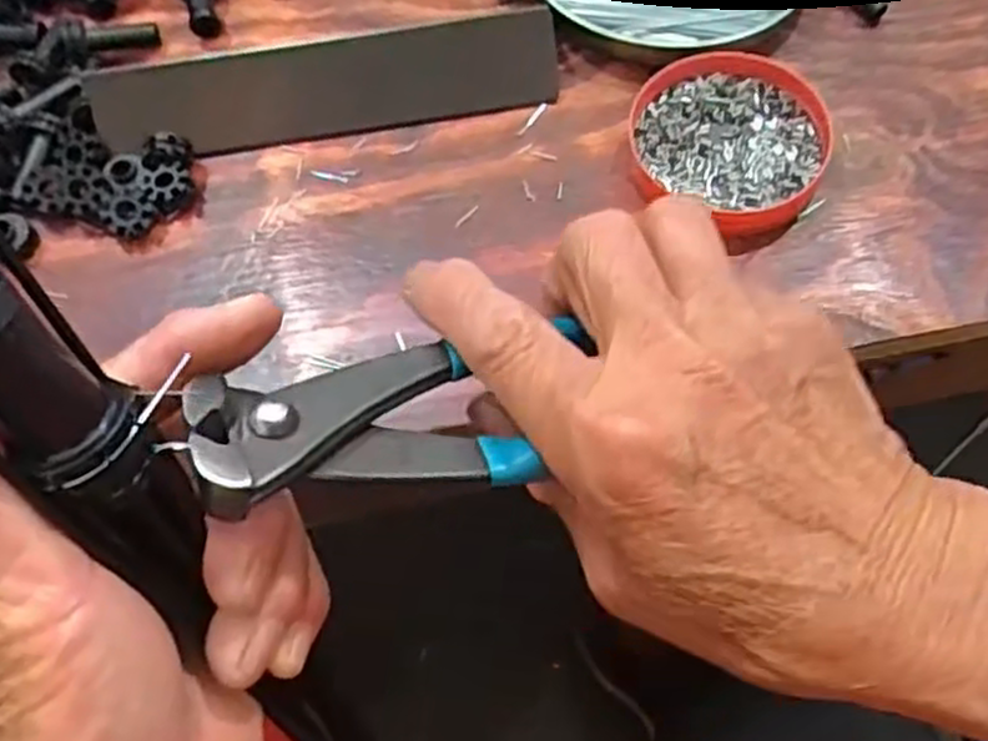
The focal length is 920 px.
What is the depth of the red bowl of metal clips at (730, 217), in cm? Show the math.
Opposite edges: (626, 138), (834, 138)
Physical size ≈ 8.6 cm
Apparent size = 834 - 626 = 208 px
Depth = focal length × physical size / apparent size = 920 × 8.6 / 208 = 38.0 cm
